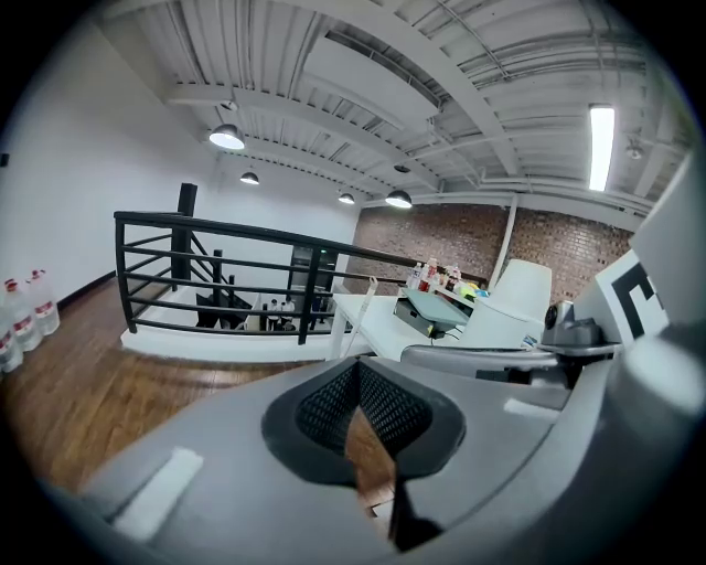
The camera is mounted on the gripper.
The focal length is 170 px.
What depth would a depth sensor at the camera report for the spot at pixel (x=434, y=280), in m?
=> 1.30 m
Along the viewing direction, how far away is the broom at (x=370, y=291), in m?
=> 0.54 m
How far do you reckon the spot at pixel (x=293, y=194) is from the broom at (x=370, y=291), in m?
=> 6.02 m
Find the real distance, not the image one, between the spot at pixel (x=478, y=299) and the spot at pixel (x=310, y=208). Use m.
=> 6.28 m
